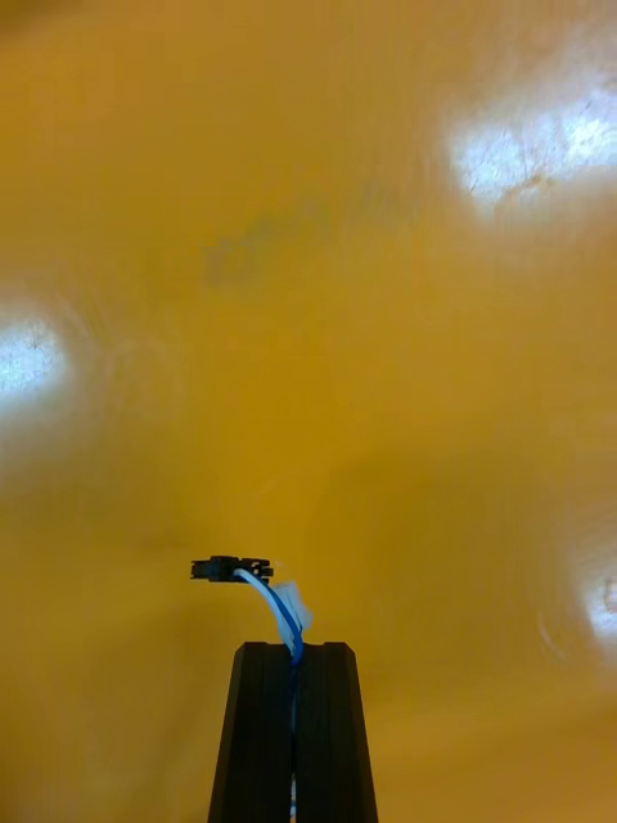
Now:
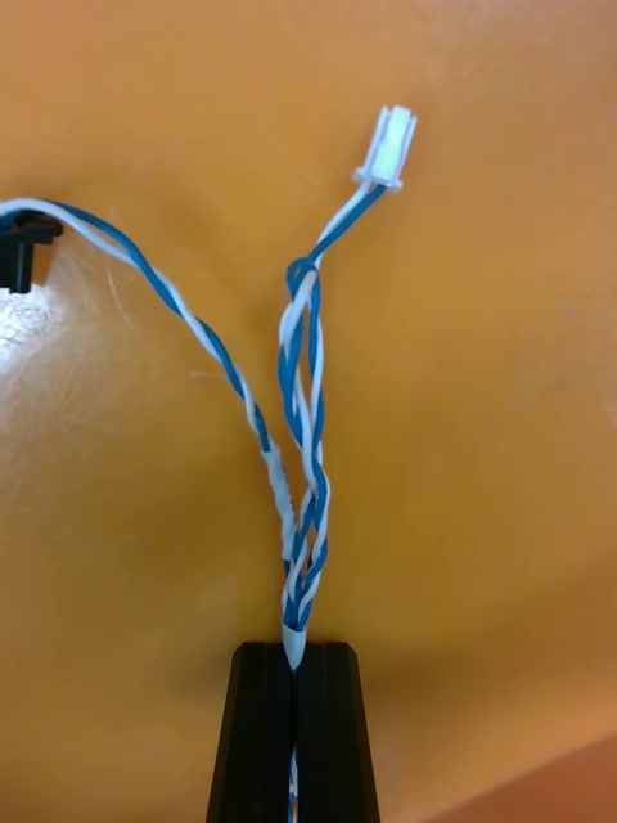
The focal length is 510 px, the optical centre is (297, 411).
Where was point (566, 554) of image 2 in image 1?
[450, 736]
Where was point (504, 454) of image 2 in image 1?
[426, 661]
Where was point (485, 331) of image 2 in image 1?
[431, 589]
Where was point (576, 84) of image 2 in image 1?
[498, 490]
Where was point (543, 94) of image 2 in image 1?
[482, 490]
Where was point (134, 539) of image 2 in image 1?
[194, 650]
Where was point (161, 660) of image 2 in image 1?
[172, 738]
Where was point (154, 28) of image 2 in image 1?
[314, 413]
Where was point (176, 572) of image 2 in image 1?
[209, 679]
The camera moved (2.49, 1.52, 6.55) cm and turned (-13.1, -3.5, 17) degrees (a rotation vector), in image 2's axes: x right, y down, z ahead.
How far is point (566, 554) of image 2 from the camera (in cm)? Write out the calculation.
Same point in image 1: (450, 736)
Lens distortion: small
With the camera's turn undone = (450, 736) rotated by (13.1, 3.5, -17) degrees = (534, 541)
Shift in x = 534 − 566 = -32 px
Pixels from centre = 534 − 297 = 237 px
Depth = (focal length × move right − pixels from centre × move ahead) / shift = (510 × 2.49 − 237 × 6.55) / (-32) = (1269.9 − 1552.35) / (-32) = -282.45 / (-32) = 8.8 cm
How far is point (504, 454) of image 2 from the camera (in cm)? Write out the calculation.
Same point in image 1: (426, 661)
Lens distortion: small
With the camera's turn undone = (426, 661) rotated by (13.1, 3.5, -17) degrees = (497, 485)
Shift in y = 485 − 454 = 31 px
Pixels from centre = 485 − 411 = 74 px
Depth = (focal length × move down − pixels from centre × move ahead) / shift = (510 × 1.52 − 74 × 6.55) / 31 = (775.2 − 484.7) / 31 = 290.5 / 31 = 9.4 cm
